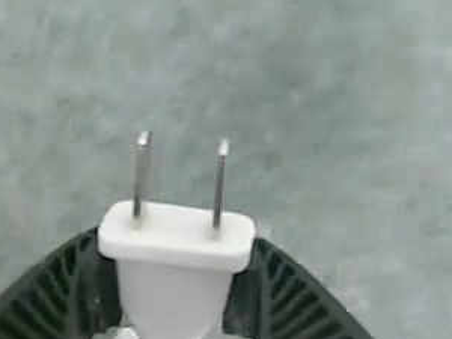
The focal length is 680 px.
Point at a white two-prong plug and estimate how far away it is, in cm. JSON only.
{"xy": [180, 255], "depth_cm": 12.0}
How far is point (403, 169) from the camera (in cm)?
35.2
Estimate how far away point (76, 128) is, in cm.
28.5
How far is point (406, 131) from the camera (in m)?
0.352
